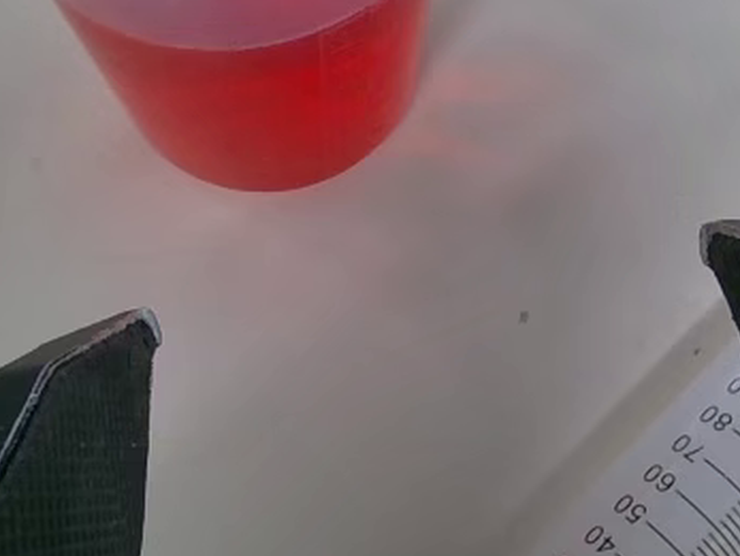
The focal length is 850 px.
Which one's nearer, the point @ <672, 548> or the spot at <489, 77>? Reply in plain English.
That's the point @ <672, 548>.
Between the spot at <489, 77> and the spot at <71, 499>, what's the distance? Answer in millimetres. Reply in plain English.
183 mm
The spot at <425, 297> is how far from the point @ <672, 548>? Answer in millimetres. Reply in plain English.
roughly 83 mm
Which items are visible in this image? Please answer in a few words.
Container with red liquid, two dark gripper fingers, printed scale, pale surface
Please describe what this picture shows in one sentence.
Two dark gripper fingers are positioned over a pale surface, with a container of red liquid at the top and part of a numbered scale at the lower right.
Order the spot at <517, 361> and the spot at <284, 43> by distance to the camera: which is closest? Reply in plain English.
The nearer one is the spot at <284, 43>.
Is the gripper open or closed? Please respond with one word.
Open
